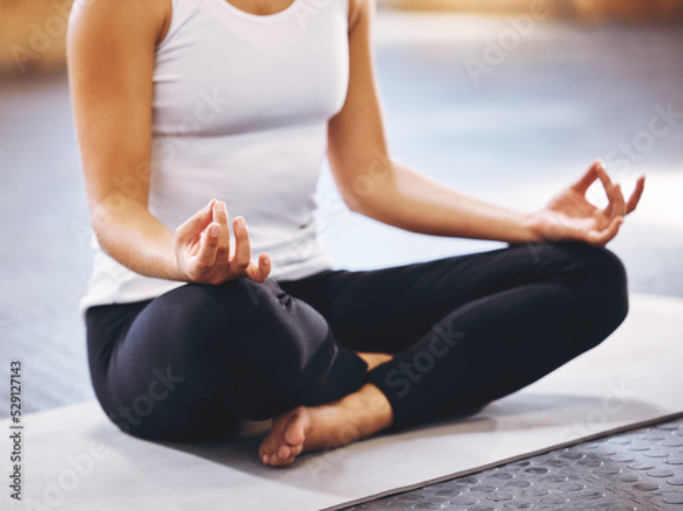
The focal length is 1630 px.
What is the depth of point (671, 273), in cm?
286.6
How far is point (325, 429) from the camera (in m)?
1.989
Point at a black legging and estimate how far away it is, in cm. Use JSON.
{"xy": [338, 317], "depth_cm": 212.7}
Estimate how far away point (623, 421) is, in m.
2.064
